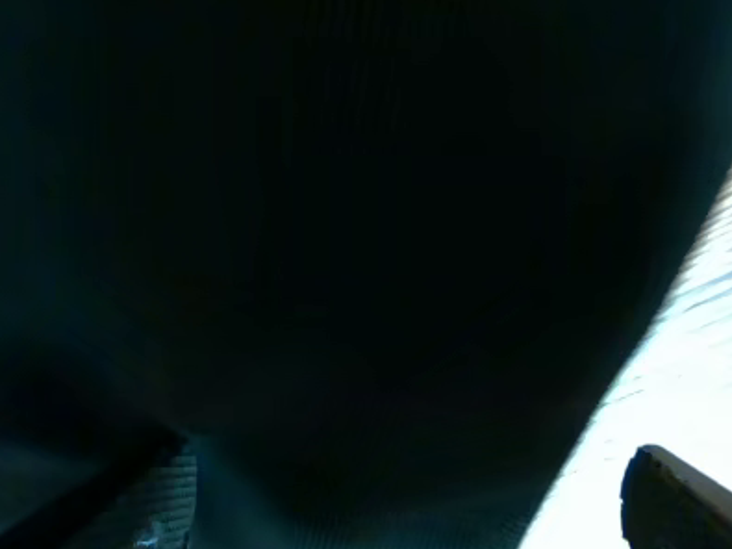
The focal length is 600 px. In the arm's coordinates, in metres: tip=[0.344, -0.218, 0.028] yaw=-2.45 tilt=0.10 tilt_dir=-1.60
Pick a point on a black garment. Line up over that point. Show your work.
Black garment: at (273, 171)
Going straight down, the gripper lands at: (400, 365)
Error right in the image ≈ -0.022 m
Error up in the image ≈ 0.041 m
Image right, in the arm's axes = (cos(yaw), sin(yaw)) = (cos(-2.45), sin(-2.45)) = (-0.770, -0.638)
Image up, in the arm's axes = (-sin(yaw), cos(yaw)) = (0.638, -0.770)
Move = error right × image right + error up × image up = -0.022 × (-0.770, -0.638) + 0.041 × (0.638, -0.770) = (0.043, -0.018) m
Target = tip + move = (0.344, -0.218) + (0.043, -0.018) = (0.387, -0.236) m
Distance to move = √(0.043² + (-0.018)²) = 0.047 m
Lined up already (within 0.02 m)? 0.047 ≥ 0.02, so no
